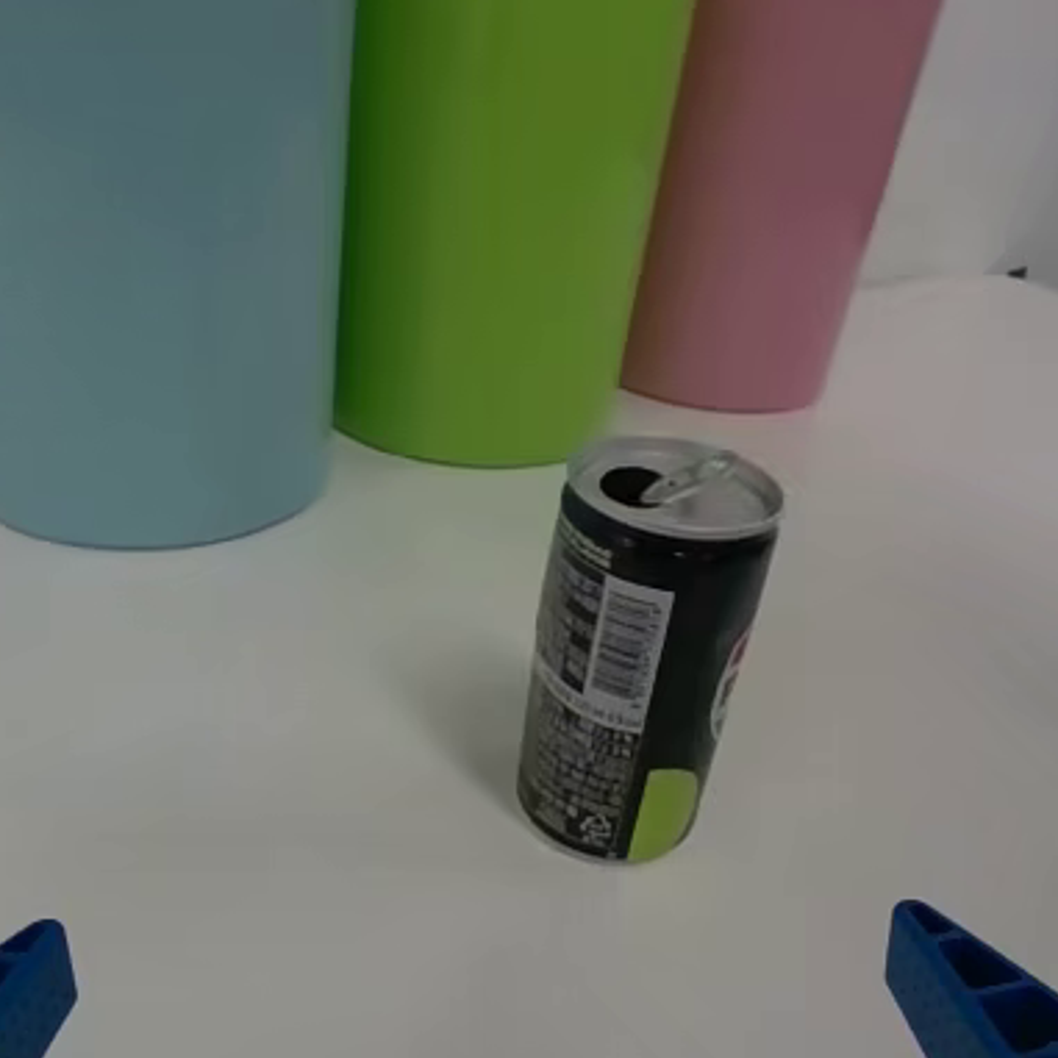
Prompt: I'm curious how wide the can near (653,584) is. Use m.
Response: about 0.052 m

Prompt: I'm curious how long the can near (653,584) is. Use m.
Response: about 0.112 m

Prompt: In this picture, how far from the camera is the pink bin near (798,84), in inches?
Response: about 19.6 in

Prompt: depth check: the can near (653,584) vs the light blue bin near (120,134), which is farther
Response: the light blue bin

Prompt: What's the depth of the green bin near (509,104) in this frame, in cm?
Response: about 41.3 cm

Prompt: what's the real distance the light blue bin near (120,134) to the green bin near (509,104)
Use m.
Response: about 0.154 m

